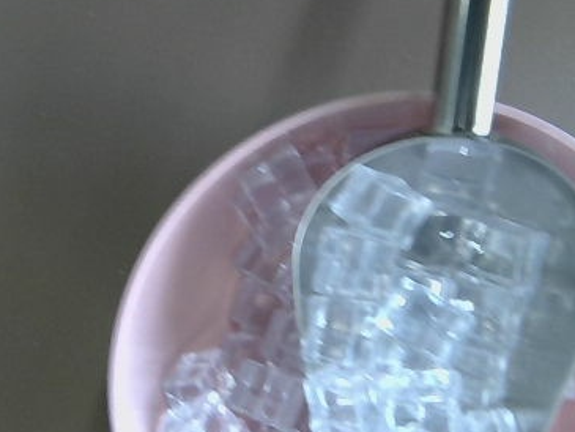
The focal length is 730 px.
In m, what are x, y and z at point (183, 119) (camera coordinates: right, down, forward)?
(-0.048, -0.045, 0.336)

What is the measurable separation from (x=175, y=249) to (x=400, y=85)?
0.14 m

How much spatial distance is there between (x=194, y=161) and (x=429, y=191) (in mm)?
123

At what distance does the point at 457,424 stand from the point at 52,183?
0.668 ft

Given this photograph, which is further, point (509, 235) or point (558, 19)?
point (558, 19)

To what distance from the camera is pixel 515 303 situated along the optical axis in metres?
0.26

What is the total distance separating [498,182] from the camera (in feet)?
0.83

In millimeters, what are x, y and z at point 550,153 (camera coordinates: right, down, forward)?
(89, -21, 256)

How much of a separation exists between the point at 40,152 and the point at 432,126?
184mm

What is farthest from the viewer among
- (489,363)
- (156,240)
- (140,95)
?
(140,95)

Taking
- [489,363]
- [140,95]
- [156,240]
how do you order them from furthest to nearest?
[140,95], [489,363], [156,240]

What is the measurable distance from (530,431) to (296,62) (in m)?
0.18

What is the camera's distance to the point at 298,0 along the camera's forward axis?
0.34 meters

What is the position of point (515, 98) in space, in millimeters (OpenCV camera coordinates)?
(106, -55, 349)

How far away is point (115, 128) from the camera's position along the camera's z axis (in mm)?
334

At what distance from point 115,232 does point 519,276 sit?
0.18 metres

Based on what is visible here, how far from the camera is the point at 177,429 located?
27.6 centimetres

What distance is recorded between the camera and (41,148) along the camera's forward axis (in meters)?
0.33

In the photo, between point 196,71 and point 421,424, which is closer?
point 421,424

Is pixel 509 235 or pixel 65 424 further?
pixel 65 424

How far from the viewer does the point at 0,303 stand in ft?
1.09

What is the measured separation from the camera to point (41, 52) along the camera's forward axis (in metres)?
0.33

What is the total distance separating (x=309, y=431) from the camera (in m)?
0.28
